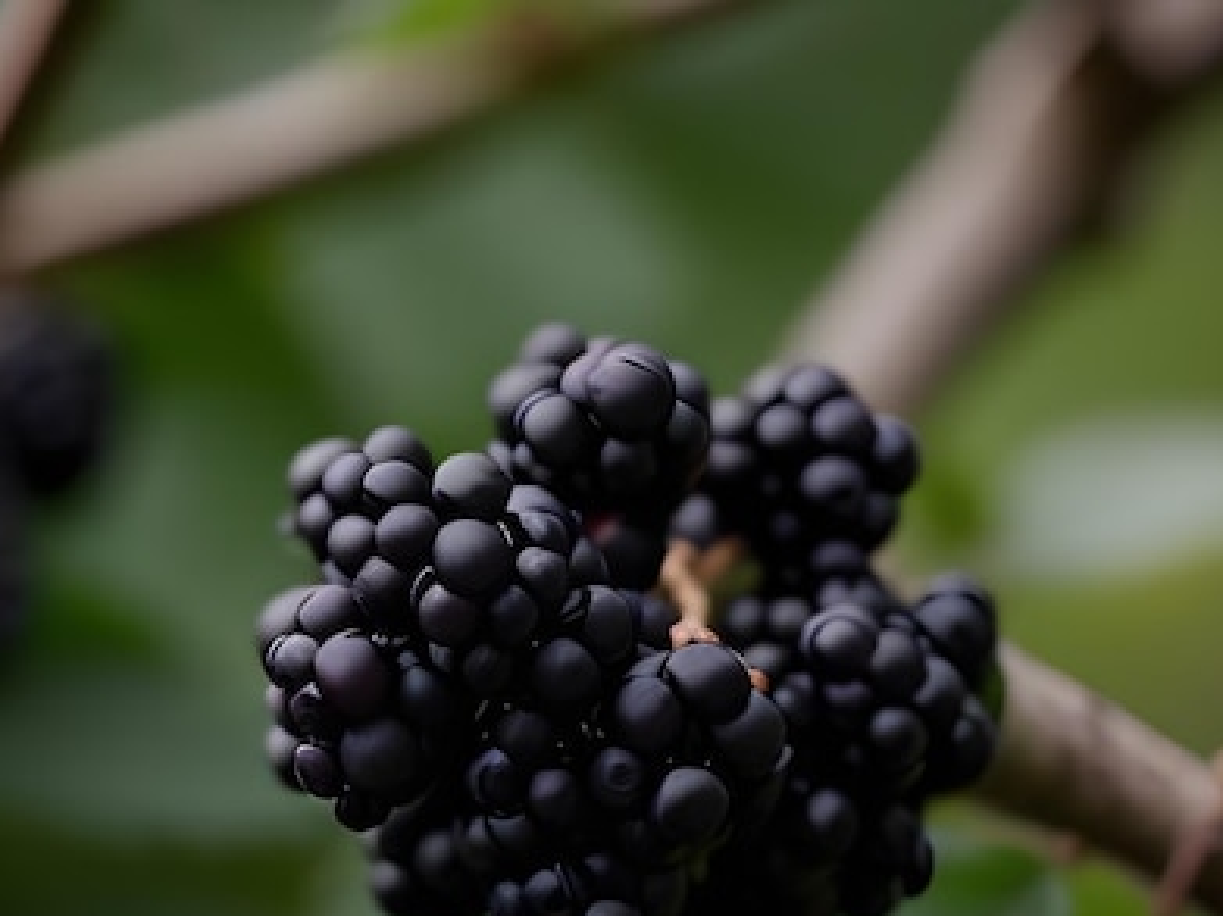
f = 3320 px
Input: I'd like the distance from the camera to the thin twig at (x=1190, y=867). I need it in centimetres. Return JSON.
Output: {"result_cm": 22.2}
Input: distance from camera to the blackberry cluster at (x=602, y=683)? I need it in centimetres. Return JSON.
Output: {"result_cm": 19.9}
